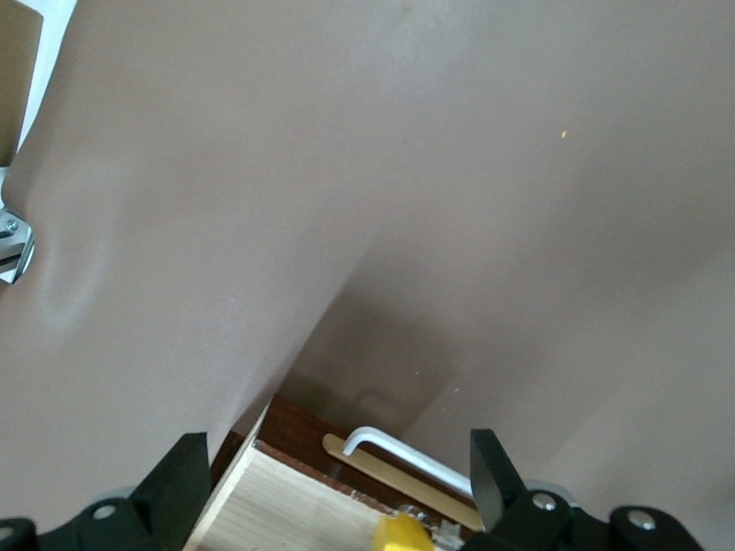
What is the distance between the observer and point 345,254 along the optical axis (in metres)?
0.502

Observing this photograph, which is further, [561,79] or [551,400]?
[551,400]

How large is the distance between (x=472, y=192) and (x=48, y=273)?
49.7cm

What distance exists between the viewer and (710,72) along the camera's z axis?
0.439m

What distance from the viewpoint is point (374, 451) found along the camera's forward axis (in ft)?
1.461

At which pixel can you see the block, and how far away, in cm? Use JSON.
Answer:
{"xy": [400, 533], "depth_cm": 42.4}

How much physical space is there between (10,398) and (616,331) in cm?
76.2

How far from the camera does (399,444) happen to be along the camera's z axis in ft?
1.353

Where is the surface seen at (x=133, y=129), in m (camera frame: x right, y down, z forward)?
(-0.250, -0.157, 0.466)

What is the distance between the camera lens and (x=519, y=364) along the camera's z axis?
53.8 cm

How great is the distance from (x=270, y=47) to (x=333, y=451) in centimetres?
39.6

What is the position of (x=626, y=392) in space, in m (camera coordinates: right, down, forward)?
(0.317, 0.142, 0.545)

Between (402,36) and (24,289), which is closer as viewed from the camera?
(402,36)

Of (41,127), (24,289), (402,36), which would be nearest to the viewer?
(402,36)

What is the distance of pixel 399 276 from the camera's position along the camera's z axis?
509 mm

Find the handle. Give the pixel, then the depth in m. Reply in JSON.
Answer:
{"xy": [401, 454], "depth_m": 0.406}

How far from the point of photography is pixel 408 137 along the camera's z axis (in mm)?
464

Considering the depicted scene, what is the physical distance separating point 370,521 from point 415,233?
0.311 meters

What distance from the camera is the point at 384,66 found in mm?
445
